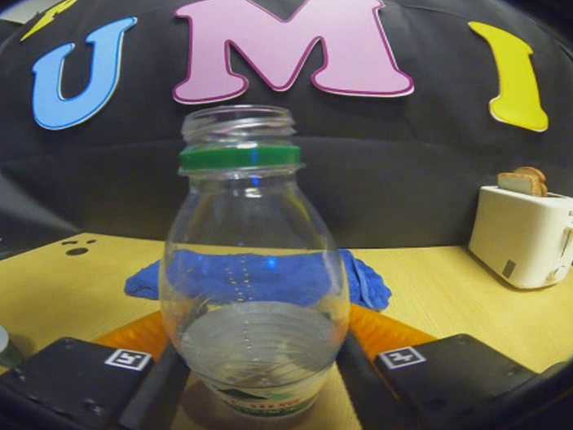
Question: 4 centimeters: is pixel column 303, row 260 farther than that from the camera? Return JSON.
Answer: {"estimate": true}

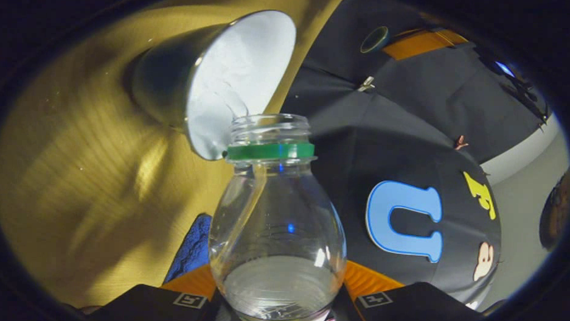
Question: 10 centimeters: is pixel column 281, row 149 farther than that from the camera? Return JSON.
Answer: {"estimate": false}

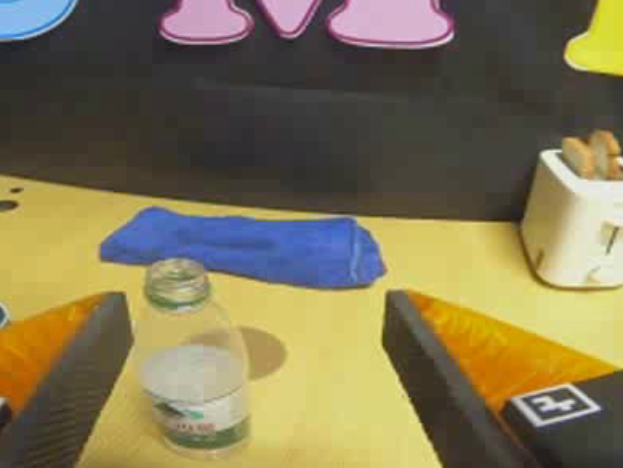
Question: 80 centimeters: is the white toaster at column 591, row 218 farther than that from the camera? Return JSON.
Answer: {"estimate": false}

